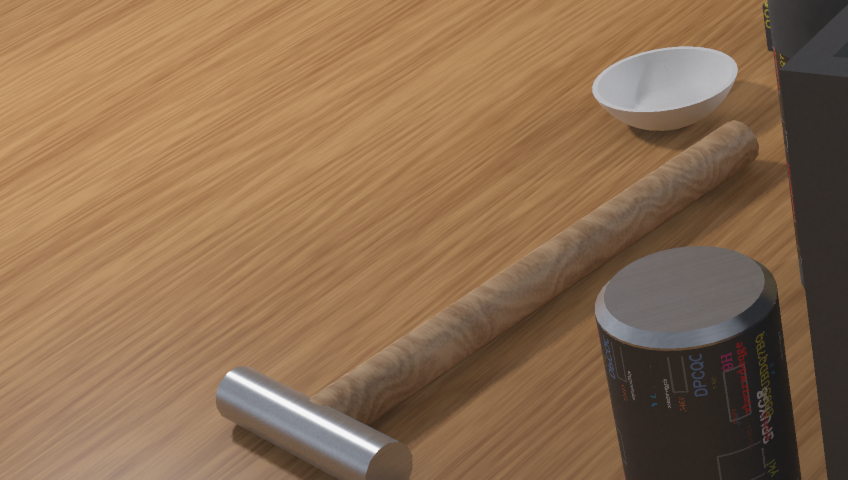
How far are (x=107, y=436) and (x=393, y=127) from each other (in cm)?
31.5

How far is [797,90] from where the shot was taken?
1.904 ft

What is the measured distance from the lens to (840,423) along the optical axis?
64.1 cm

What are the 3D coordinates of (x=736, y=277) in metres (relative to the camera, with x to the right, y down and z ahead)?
(0.113, 0.014, 0.665)

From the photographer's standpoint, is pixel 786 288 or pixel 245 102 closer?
pixel 786 288

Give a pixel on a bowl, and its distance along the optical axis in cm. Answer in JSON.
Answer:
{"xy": [666, 87], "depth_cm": 107.9}

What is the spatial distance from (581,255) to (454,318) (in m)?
0.080

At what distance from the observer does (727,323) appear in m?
0.642

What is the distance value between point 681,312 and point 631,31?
21.47 inches

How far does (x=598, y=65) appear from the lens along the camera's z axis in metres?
1.138

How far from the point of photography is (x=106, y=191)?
3.686 feet

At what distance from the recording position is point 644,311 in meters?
0.658

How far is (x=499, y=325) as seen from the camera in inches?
34.60

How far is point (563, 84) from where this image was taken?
112.5 cm

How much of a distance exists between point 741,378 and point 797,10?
0.681ft

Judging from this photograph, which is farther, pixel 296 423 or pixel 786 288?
pixel 786 288

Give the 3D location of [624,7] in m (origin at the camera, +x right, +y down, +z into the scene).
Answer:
(0.131, -0.152, 1.208)

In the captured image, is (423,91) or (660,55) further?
(423,91)
